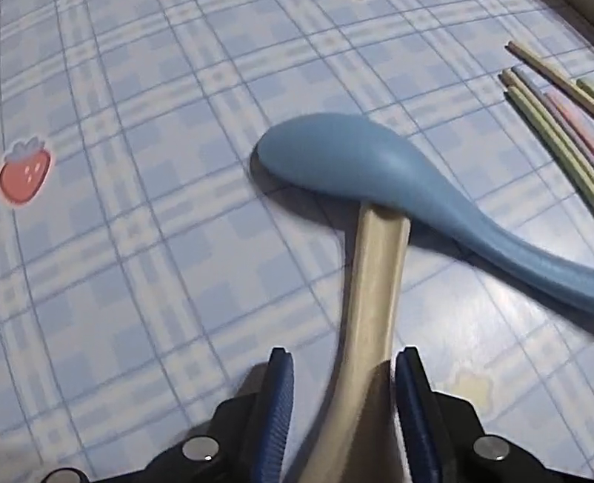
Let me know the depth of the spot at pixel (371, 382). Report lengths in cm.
12.4 centimetres
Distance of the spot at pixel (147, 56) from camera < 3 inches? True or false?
false
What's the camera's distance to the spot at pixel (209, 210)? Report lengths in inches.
5.9 inches
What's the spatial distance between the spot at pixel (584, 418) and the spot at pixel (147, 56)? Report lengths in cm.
22.2 centimetres
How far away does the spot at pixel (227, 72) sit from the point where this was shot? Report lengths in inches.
6.9 inches
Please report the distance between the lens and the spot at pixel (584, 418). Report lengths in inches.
4.9 inches
